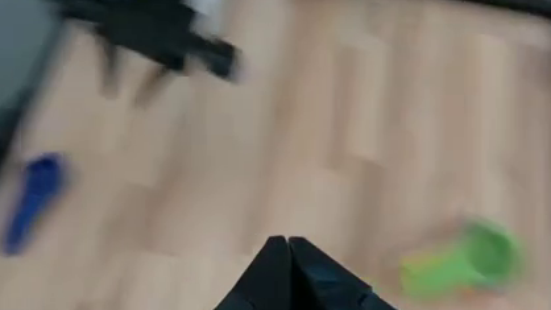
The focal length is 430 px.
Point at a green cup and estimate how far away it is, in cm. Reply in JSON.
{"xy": [473, 263], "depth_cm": 45.4}
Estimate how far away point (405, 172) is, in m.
0.563
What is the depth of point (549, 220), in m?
0.545
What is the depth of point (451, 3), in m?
0.668
